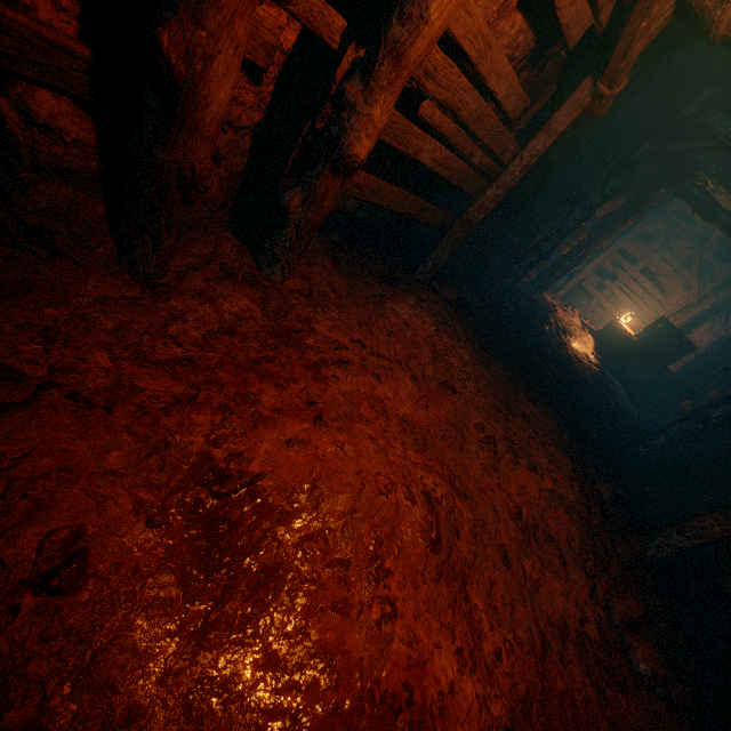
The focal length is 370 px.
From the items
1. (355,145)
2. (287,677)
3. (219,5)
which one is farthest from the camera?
(355,145)

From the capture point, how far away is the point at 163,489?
1.70m

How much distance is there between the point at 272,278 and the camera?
127 inches

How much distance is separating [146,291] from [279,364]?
98 centimetres

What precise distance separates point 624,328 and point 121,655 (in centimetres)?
1377

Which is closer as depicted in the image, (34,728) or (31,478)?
(34,728)

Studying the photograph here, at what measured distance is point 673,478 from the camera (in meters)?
5.16

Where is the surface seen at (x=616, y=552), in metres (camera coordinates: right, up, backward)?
(2.66, -1.98, -3.88)

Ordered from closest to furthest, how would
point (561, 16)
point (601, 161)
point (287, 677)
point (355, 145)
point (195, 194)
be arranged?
1. point (287, 677)
2. point (195, 194)
3. point (355, 145)
4. point (561, 16)
5. point (601, 161)

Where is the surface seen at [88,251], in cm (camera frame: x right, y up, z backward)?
(-164, 67, -216)

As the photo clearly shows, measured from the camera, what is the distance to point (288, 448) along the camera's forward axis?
209cm

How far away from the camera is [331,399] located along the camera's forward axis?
259 cm

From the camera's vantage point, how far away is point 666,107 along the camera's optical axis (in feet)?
20.5

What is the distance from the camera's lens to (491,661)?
2.20 metres

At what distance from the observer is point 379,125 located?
98.4 inches

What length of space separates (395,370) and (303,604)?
2.34 m

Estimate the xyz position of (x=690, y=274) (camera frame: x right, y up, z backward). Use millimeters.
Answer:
(11037, 3084, -12414)

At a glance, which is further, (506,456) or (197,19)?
(506,456)

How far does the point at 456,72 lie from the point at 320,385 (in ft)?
9.02

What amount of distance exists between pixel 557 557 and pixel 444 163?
3.96 metres

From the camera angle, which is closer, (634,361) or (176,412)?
(176,412)

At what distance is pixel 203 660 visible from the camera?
4.37 ft

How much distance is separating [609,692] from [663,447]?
5452mm
